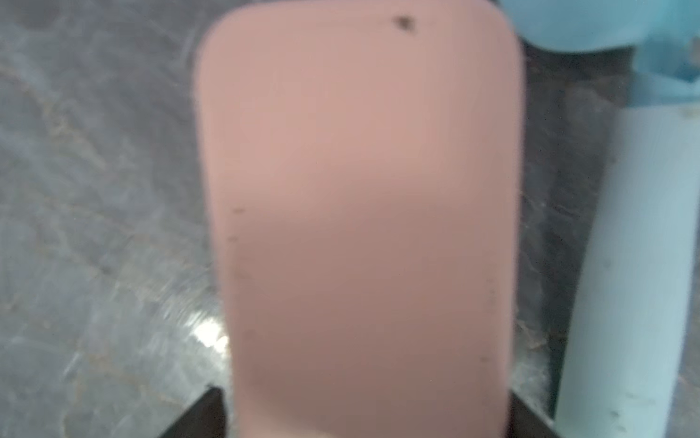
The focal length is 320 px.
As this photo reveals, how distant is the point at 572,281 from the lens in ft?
0.336

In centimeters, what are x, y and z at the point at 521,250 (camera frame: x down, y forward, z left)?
(0.9, 10.1, -5.4)

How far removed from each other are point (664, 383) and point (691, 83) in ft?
0.222

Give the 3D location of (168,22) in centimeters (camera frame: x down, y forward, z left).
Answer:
(-5.2, 9.1, 5.1)

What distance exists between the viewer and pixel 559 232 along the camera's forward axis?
3.93 inches

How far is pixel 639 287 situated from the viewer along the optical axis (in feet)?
0.252

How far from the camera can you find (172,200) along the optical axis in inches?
3.87

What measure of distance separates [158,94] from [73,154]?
3.2 centimetres

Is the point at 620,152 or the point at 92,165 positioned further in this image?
the point at 92,165

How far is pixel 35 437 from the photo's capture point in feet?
0.367

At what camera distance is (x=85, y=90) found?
0.093 metres

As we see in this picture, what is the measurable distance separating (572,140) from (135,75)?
0.130 metres

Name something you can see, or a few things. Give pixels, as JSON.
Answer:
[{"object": "pink case", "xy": [358, 193]}]

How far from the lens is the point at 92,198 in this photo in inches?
3.87

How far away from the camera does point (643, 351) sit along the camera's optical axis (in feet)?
0.259

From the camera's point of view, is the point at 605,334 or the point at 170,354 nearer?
the point at 605,334
